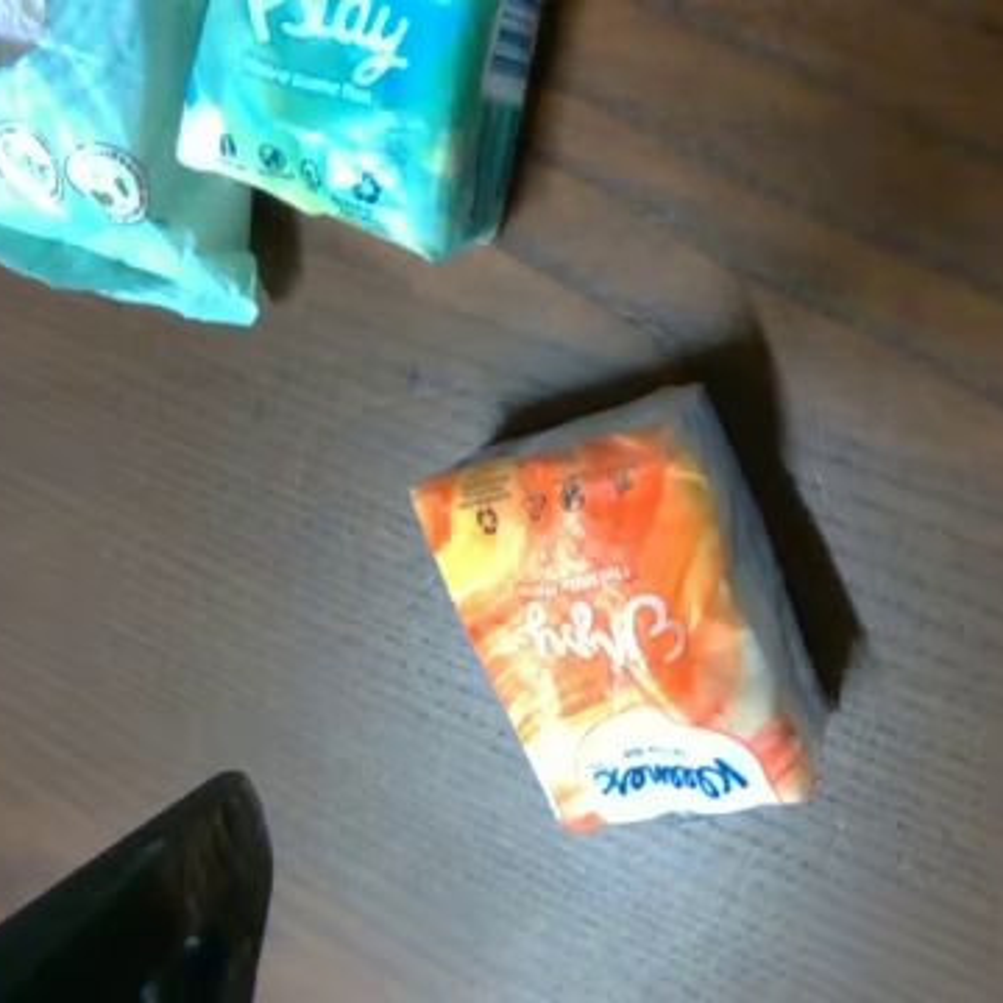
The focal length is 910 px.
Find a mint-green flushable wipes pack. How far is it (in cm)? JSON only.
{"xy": [355, 101], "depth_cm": 13.7}
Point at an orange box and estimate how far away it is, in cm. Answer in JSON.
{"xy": [603, 547], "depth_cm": 14.6}
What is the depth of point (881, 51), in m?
0.14
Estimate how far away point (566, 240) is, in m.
0.17
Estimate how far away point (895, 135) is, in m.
0.14
